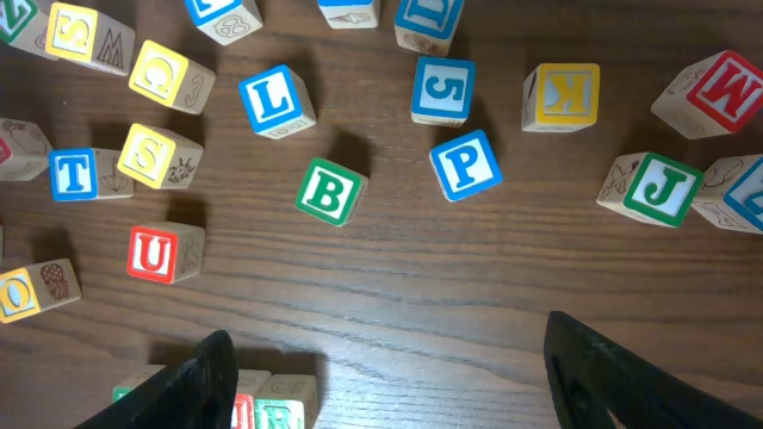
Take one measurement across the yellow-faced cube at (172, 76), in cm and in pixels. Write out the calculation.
True span ≈ 3.0 cm
Edge pixels: (159, 103), (183, 56)
Span in the image = √((183 − 159)² + (103 − 56)²) = 53 px
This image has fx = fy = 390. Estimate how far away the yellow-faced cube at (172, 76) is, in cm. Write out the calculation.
Depth = focal length × true span ÷ span in the image = 390 × 3.0 ÷ 53 = 22.1 cm
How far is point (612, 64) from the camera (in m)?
0.22
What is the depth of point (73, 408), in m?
0.27
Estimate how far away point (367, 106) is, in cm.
23.6
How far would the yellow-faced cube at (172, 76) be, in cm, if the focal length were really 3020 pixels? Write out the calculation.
Depth = focal length × true span ÷ span in the image = 3020 × 3.0 ÷ 53 = 170.9 cm
